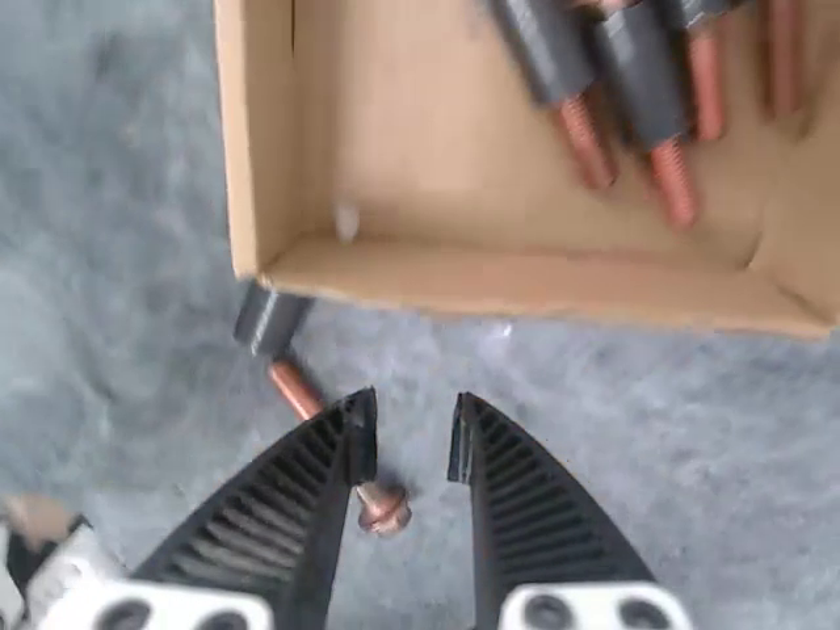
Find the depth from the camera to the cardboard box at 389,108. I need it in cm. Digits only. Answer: 17.2
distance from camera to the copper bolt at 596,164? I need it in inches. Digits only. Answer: 6.5
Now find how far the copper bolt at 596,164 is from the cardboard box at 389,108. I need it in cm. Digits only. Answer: 6.1
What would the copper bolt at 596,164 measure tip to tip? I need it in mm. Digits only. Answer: 27
